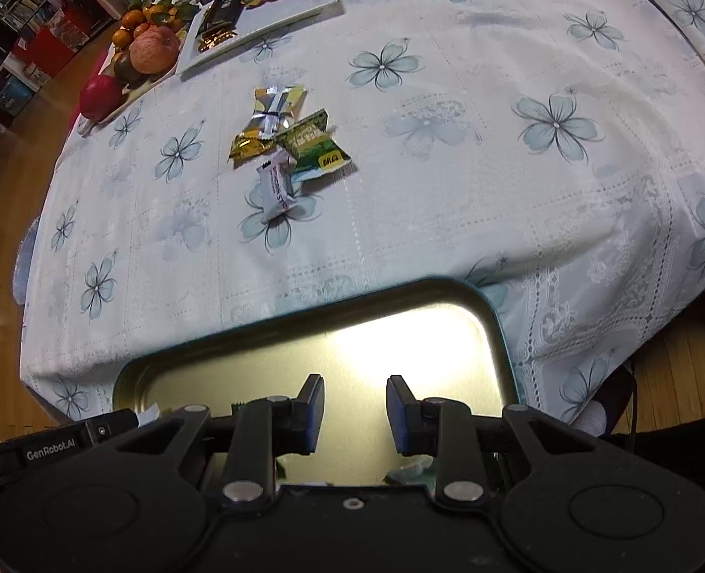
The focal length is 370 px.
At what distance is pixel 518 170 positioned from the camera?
10.18 inches

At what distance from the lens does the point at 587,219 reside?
0.231m

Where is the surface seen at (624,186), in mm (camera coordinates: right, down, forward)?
(208, -78, 227)

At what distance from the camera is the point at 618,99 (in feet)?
0.790

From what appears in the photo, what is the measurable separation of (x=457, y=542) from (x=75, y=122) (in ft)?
2.850

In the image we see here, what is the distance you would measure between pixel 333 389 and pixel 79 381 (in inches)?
14.18

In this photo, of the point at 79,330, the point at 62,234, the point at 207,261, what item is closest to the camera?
the point at 207,261

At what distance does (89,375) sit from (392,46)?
50.4cm

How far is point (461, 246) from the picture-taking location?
0.256 meters

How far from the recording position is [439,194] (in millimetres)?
273

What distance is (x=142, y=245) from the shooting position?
14.17 inches

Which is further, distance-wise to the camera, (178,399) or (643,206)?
(178,399)

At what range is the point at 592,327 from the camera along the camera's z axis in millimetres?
230

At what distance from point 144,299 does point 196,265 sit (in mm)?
73

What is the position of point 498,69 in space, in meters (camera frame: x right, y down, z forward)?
(0.136, -0.204, 0.291)

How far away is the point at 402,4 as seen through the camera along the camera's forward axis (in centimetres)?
36.3

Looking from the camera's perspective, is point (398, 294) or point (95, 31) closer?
point (398, 294)

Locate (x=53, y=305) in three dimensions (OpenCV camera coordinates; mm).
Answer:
(-410, 24, 397)

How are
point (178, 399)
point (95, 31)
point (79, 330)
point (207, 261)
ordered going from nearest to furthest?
point (178, 399) < point (207, 261) < point (79, 330) < point (95, 31)

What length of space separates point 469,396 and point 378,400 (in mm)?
58

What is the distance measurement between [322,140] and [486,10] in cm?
26.3

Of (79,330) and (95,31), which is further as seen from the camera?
(95,31)

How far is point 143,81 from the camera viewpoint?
49.4cm
